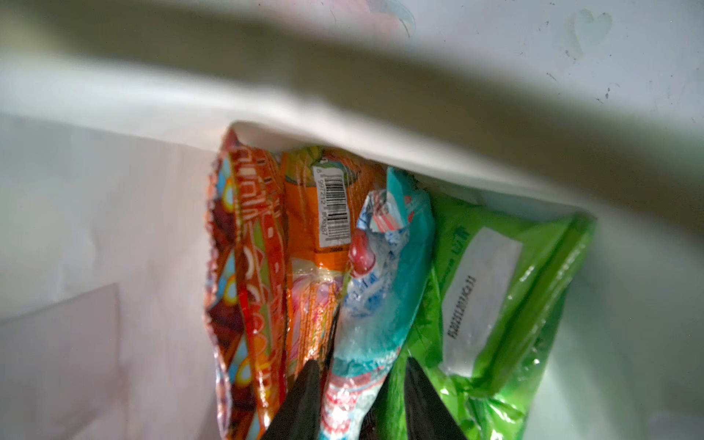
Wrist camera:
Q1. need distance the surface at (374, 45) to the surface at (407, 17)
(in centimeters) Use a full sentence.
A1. The vector from the surface at (374, 45) to the surface at (407, 17) has a length of 3.8 centimetres.

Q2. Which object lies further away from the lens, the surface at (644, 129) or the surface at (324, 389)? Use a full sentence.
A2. Checking the surface at (644, 129) against the surface at (324, 389), the farther from the camera turns out to be the surface at (644, 129).

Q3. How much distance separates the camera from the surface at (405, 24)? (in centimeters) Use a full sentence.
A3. The distance between the lens and the surface at (405, 24) is 24.3 centimetres.

